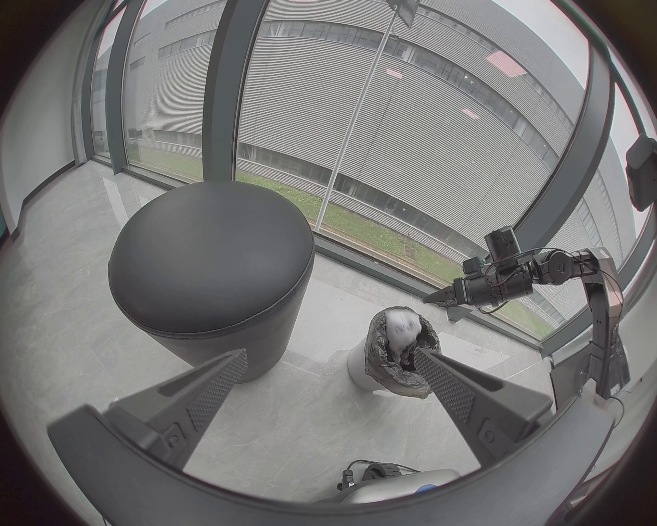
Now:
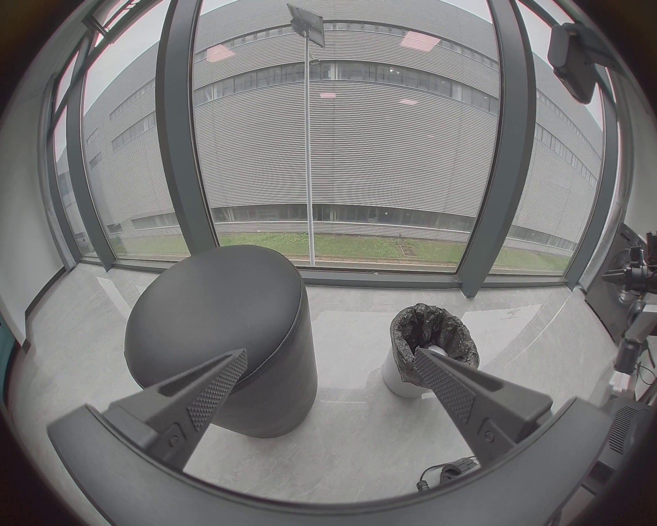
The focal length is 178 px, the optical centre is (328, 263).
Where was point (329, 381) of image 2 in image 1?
[298, 346]
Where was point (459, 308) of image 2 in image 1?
[439, 326]
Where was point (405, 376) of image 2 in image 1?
[370, 369]
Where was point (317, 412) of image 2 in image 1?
[277, 373]
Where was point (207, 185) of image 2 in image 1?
[242, 118]
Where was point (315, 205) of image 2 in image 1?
[340, 175]
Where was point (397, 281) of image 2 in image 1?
[390, 277]
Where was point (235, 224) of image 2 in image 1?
[255, 165]
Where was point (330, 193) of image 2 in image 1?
[359, 169]
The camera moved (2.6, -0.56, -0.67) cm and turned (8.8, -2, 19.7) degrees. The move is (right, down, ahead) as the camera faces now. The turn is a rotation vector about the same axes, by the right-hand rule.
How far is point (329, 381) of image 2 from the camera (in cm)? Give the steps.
In image 1: (298, 346)
Lens distortion: too large to triangulate
Depth ≈ 52.4 cm
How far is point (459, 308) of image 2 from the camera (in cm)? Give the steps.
In image 1: (439, 326)
Lens distortion: too large to triangulate
Depth ≈ 76.7 cm
